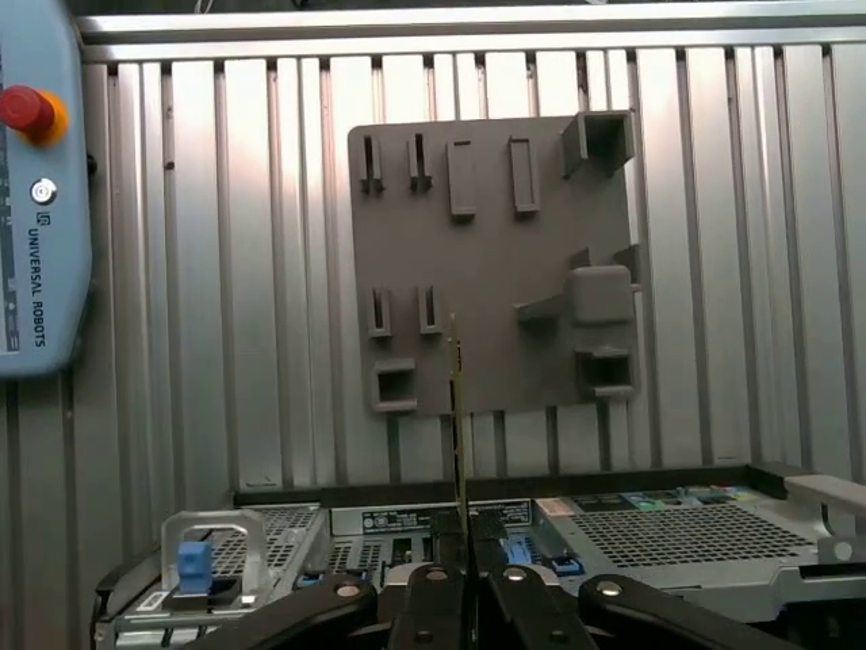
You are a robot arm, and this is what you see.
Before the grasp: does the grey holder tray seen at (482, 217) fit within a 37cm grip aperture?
Yes
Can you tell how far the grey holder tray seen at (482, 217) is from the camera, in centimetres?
39.9
